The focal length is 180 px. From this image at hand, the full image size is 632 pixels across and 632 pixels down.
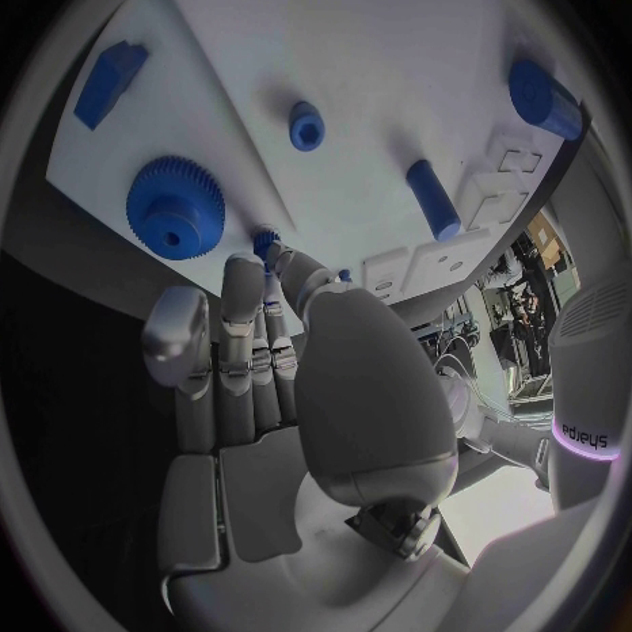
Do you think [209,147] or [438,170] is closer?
[209,147]

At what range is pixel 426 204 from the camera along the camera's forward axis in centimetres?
7.9

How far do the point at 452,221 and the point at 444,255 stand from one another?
14.9 centimetres

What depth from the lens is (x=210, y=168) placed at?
0.07 m

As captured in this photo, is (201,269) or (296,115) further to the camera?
(201,269)

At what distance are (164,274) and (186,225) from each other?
92 mm

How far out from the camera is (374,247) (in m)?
0.17

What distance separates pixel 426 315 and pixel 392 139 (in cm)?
55.1

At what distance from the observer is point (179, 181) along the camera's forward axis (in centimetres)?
6.4

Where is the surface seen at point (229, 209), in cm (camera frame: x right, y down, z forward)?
(-5.4, -5.4, 10.0)

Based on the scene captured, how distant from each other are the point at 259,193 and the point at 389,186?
0.08 metres

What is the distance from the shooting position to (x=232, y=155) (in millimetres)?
73

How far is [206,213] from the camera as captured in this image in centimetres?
8.4

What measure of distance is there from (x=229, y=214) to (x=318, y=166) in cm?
6.2

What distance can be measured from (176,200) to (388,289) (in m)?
0.25

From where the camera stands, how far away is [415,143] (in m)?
0.07

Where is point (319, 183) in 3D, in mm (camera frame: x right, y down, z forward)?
(2, -57, 88)

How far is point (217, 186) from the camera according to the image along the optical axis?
0.276 feet

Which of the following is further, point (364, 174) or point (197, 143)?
point (364, 174)

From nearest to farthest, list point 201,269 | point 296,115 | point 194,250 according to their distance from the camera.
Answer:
point 296,115, point 194,250, point 201,269

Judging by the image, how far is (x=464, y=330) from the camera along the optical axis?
1339 mm

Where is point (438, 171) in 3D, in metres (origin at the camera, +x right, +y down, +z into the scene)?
(0.079, -0.075, 0.088)

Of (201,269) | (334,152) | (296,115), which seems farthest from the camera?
(201,269)
